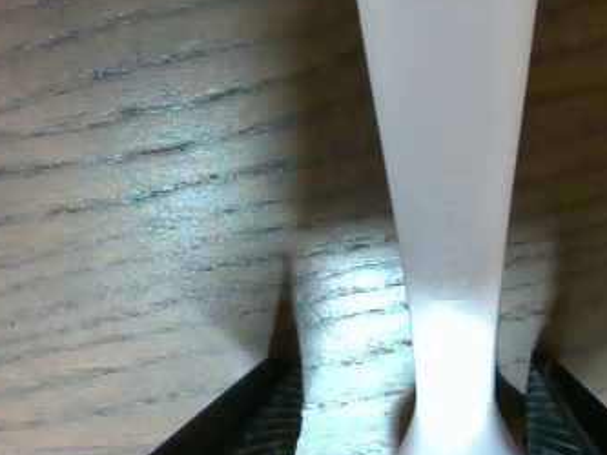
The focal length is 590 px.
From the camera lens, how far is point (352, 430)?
10.1 cm

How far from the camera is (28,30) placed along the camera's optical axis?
0.075 metres

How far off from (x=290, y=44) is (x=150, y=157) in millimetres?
25

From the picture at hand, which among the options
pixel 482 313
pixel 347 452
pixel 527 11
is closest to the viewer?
pixel 527 11

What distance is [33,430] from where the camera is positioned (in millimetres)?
113

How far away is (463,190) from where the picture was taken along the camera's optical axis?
0.238ft

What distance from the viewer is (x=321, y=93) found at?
2.84 inches

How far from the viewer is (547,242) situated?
7.7 cm

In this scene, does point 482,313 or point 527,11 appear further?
point 482,313

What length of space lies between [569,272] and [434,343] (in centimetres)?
2.2

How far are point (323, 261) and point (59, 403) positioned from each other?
0.055 meters

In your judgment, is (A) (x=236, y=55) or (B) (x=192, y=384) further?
(B) (x=192, y=384)

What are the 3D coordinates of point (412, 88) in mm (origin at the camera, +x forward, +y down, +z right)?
(67, -16, 13)

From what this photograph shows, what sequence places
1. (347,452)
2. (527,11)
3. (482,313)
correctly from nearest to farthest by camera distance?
(527,11) < (482,313) < (347,452)

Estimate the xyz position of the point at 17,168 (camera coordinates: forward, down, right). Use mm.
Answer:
(86, -8, -37)

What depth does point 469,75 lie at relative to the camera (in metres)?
0.065

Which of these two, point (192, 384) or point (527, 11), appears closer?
point (527, 11)

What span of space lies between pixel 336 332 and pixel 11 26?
0.058 metres

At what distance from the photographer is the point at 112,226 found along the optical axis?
0.088 metres

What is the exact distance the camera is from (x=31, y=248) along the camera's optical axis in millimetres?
92

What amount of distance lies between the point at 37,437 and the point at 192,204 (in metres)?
0.058

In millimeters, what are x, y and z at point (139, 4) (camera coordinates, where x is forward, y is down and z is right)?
(71, -26, -19)
